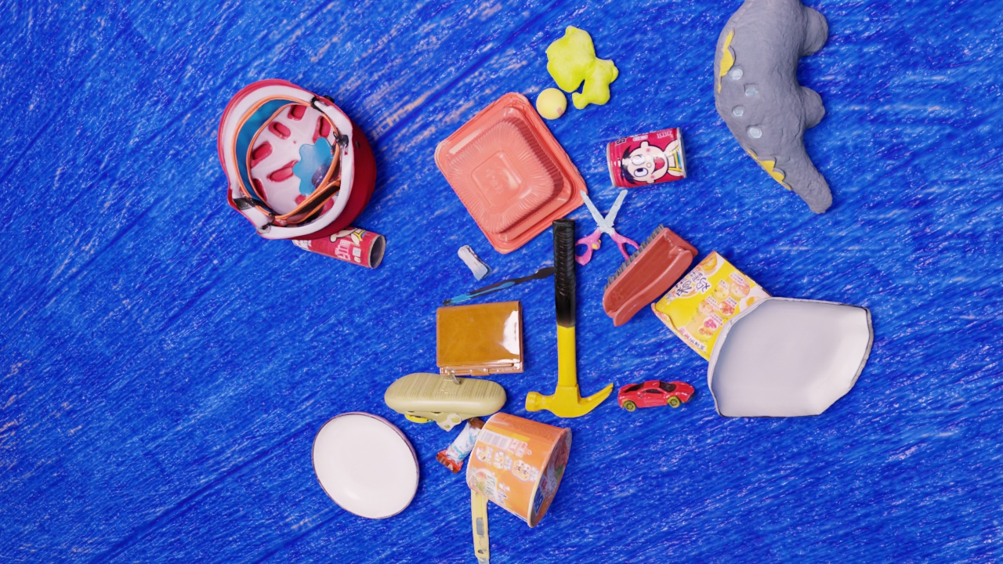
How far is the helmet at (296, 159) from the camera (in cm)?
102.9
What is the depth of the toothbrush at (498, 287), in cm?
106.2
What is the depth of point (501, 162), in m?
0.941
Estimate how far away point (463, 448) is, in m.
1.124
